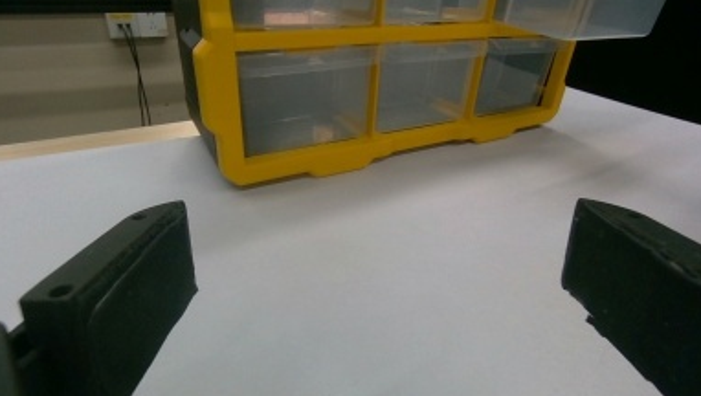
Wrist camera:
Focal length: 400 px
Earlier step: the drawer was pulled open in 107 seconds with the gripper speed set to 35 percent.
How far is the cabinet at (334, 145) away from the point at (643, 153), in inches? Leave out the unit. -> 13.4
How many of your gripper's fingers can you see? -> Two fingers.
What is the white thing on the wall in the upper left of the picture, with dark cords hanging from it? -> It is an electrical wall outlet.
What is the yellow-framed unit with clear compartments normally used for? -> It is normally used for storing and sorting small items.
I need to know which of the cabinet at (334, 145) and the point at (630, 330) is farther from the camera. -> cabinet at (334, 145)
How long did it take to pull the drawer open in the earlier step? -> It took 107 seconds to pull the drawer open.
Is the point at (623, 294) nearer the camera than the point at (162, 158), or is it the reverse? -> point at (623, 294)
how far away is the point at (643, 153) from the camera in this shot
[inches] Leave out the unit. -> 17.1
